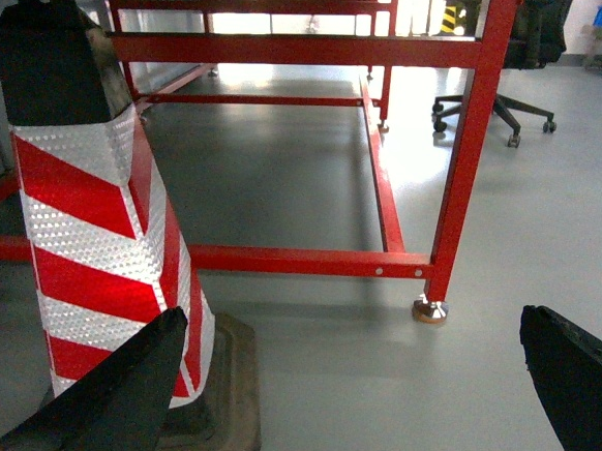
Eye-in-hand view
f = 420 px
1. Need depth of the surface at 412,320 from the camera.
approx. 90.3cm
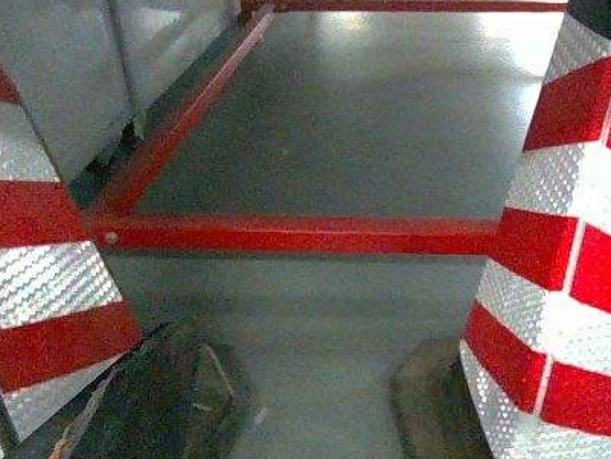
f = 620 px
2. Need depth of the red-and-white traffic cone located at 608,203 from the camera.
approx. 44.6cm
